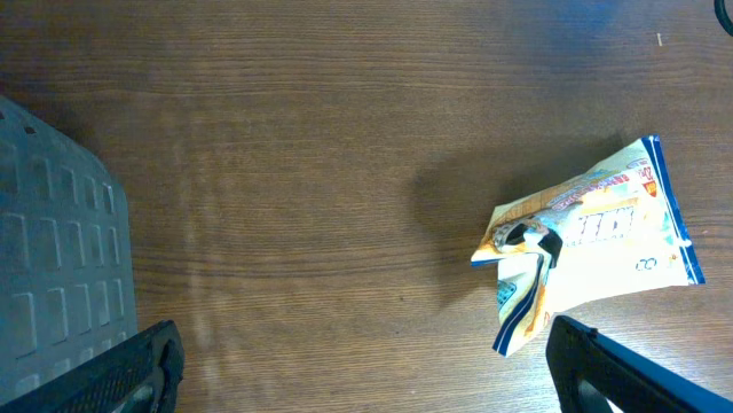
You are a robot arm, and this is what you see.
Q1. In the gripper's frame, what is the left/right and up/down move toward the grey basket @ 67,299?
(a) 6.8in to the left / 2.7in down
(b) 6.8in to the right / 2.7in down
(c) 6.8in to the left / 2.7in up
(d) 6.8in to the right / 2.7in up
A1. a

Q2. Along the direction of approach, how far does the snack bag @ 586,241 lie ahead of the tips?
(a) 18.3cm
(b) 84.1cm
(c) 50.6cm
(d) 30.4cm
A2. a

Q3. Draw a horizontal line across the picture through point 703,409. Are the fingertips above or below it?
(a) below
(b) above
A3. b

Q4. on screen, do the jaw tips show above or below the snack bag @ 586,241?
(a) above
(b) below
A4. b

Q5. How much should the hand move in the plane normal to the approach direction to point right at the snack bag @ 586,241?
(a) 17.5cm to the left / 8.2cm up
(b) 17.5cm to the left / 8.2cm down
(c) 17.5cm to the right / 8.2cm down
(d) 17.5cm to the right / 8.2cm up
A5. c

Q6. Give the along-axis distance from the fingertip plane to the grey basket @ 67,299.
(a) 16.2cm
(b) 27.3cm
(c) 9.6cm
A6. c

